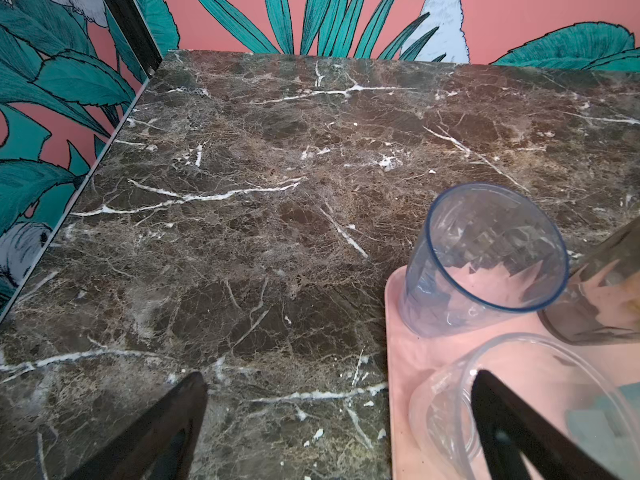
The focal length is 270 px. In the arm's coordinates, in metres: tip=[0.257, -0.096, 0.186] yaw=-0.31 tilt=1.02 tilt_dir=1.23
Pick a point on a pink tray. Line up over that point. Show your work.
Pink tray: pixel (629, 363)
Spot straight below the gripper: (325, 402)
Error right in the picture ~ 0.295 m
Error up in the picture ~ 0.026 m
Picture right, in the arm's axes = (cos(yaw), sin(yaw)) = (cos(-0.31), sin(-0.31)) = (0.952, -0.305)
Picture up, in the arm's axes = (-sin(yaw), cos(yaw)) = (0.305, 0.952)
Move = error right * picture right + error up * picture up = 0.295 * (0.952, -0.305) + 0.026 * (0.305, 0.952) = (0.289, -0.065) m
Target = tip + move = (0.257, -0.096) + (0.289, -0.065) = (0.546, -0.161) m
Distance to move = sqrt(0.289**2 + (-0.065)**2) = 0.296 m
Lined up already (within 0.02 m)? 0.296 >= 0.02, so no
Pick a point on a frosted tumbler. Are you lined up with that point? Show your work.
Frosted tumbler: pixel (509, 254)
Spot straight below the gripper: (325, 402)
Error right in the picture ~ 0.129 m
Error up in the picture ~ 0.080 m
Picture right, in the arm's axes = (cos(yaw), sin(yaw)) = (cos(-0.31), sin(-0.31)) = (0.952, -0.305)
Picture up, in the arm's axes = (-sin(yaw), cos(yaw)) = (0.305, 0.952)
Move = error right * picture right + error up * picture up = 0.129 * (0.952, -0.305) + 0.080 * (0.305, 0.952) = (0.147, 0.037) m
Target = tip + move = (0.257, -0.096) + (0.147, 0.037) = (0.404, -0.059) m
Distance to move = sqrt(0.147**2 + 0.037**2) = 0.152 m
Lined up (within 0.02 m)? 0.152 >= 0.02, so no
